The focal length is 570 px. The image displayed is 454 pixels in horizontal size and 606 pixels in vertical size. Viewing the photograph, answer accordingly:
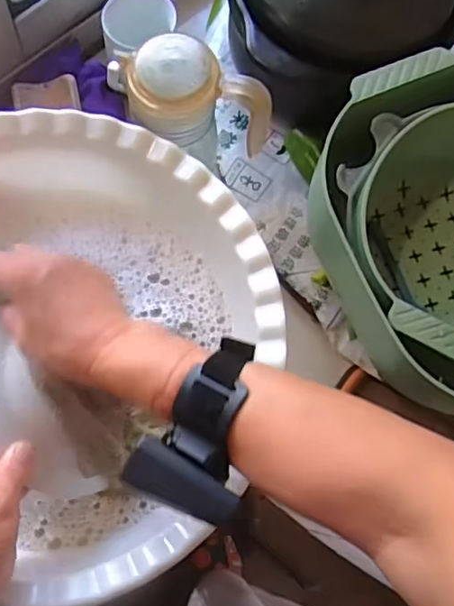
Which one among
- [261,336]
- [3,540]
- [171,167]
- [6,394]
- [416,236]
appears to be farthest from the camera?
[416,236]

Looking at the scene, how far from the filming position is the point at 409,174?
1.816 feet

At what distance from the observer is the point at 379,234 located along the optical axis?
1.793ft

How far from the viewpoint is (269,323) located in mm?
438

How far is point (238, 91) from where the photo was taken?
0.487 meters

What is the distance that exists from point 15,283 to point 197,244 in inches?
7.82

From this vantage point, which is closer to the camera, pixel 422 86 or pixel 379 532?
pixel 379 532

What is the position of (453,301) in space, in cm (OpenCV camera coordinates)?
(20.3, 0.1, 53.7)

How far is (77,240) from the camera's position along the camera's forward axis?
0.506 metres

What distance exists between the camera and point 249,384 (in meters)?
0.313

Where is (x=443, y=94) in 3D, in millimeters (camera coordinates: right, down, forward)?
(172, -166, 493)

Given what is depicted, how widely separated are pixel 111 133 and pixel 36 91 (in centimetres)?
16.4

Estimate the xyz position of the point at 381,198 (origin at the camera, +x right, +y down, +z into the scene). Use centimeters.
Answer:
(14.2, -9.5, 55.5)

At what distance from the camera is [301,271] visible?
57.9 cm

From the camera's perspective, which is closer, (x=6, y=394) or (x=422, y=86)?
(x=6, y=394)

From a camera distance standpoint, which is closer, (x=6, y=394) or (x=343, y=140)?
(x=6, y=394)

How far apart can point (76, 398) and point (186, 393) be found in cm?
11.7

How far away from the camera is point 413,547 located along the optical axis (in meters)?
0.259

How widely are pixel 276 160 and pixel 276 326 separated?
0.809 ft

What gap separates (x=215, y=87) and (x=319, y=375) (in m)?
0.274

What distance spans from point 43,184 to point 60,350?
0.220m

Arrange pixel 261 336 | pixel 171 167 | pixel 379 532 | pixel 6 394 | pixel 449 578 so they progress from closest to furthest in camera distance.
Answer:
pixel 449 578, pixel 379 532, pixel 6 394, pixel 261 336, pixel 171 167

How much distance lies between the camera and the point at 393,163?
54.5 centimetres
